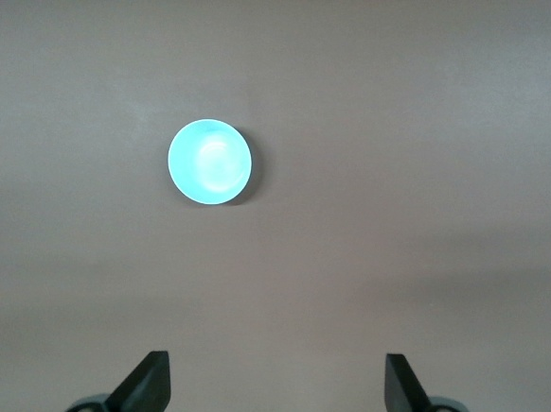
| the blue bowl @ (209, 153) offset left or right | Left: 13.0cm. |
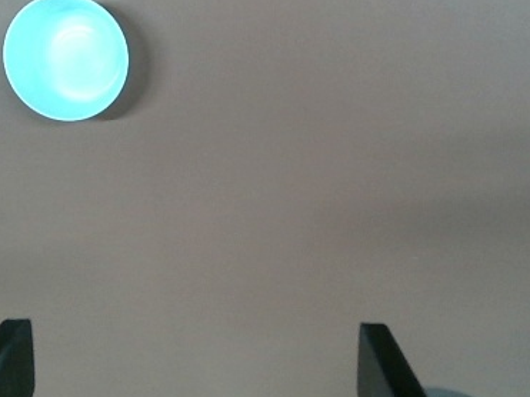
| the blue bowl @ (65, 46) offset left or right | Left: 15.9cm. |
